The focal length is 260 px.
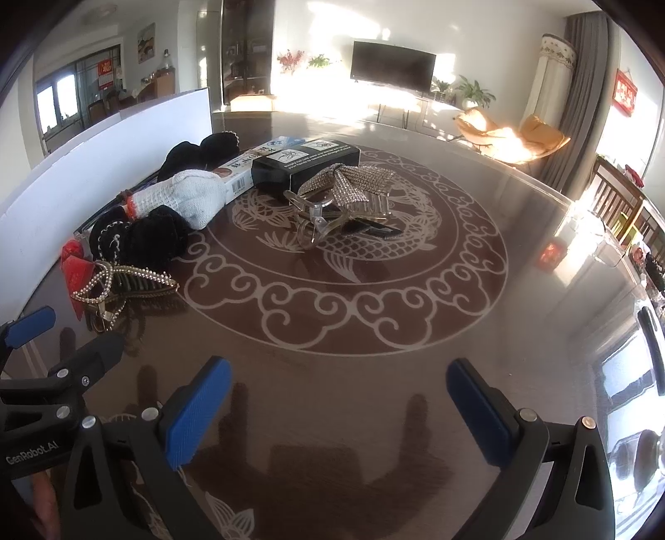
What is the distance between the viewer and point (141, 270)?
0.13 metres

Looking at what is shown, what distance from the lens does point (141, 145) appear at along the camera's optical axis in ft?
0.72

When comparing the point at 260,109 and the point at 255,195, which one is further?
the point at 260,109

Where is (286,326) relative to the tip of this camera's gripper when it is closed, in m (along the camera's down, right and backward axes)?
(-0.013, -0.029, -0.014)

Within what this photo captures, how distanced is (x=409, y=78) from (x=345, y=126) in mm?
2424

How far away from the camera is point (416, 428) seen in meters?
0.11

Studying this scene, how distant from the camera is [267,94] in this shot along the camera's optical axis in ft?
7.50

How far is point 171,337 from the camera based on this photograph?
129 mm

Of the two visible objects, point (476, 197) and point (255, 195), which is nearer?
point (255, 195)

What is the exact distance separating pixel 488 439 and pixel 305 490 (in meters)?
0.08

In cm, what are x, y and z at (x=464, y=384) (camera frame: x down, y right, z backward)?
(4.1, 5.3, -9.0)

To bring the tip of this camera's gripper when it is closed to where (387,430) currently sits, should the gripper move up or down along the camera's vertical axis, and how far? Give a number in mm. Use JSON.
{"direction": "down", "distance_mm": 34}

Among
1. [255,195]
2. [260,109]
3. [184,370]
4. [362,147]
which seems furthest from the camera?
[260,109]

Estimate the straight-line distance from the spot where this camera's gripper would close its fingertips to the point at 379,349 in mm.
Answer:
24

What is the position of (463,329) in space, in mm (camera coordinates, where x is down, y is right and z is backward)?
(29, 82, -149)

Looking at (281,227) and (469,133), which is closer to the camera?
(281,227)

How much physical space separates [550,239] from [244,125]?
556mm

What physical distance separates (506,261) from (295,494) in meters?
0.24

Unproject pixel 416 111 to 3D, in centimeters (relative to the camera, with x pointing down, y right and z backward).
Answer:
(-175.0, 80.8, -205.8)

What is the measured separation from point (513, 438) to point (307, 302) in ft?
0.42

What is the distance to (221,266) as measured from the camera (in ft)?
0.55

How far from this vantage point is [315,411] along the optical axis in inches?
4.46

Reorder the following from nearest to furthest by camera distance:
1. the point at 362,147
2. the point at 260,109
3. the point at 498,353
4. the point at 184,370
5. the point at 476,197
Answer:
the point at 184,370, the point at 498,353, the point at 476,197, the point at 362,147, the point at 260,109

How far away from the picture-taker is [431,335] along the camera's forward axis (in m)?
0.15

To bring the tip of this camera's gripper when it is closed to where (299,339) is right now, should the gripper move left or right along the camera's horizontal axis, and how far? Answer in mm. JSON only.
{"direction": "left", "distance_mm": 21}

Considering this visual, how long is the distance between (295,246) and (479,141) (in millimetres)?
1863

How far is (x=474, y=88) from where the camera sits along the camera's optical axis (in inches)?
66.60
